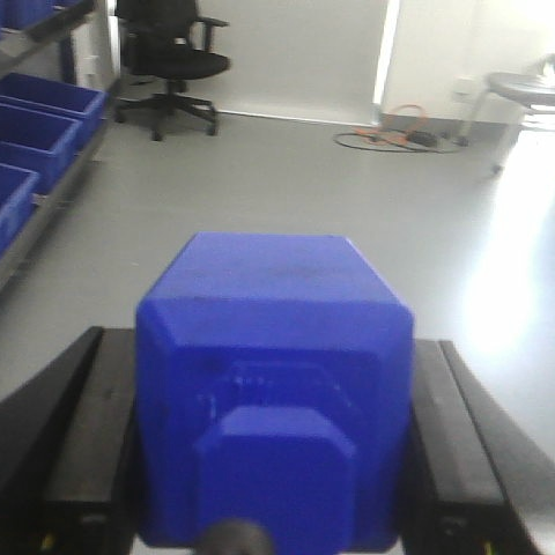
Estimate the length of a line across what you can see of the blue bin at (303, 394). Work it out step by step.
Physical size ≈ 4.1 cm
Edges: (137, 394), (409, 394)
Size in pixels = 409 - 137 = 272 px
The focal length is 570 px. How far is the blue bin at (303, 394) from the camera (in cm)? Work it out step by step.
Distance = focal length × physical size / size in pixels = 570 × 4.1 / 272 = 8.6 cm
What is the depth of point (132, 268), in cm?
204.7
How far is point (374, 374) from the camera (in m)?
0.079
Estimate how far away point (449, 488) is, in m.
0.075
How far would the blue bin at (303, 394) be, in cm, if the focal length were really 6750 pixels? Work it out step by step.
Distance = focal length × physical size / size in pixels = 6750 × 4.1 / 272 = 101.7 cm
